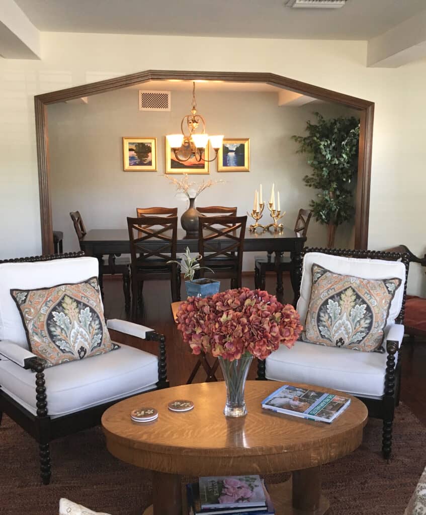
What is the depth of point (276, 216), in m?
5.854
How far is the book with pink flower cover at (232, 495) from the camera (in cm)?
193.6
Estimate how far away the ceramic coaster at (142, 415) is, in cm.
203.1
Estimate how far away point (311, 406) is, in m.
2.131
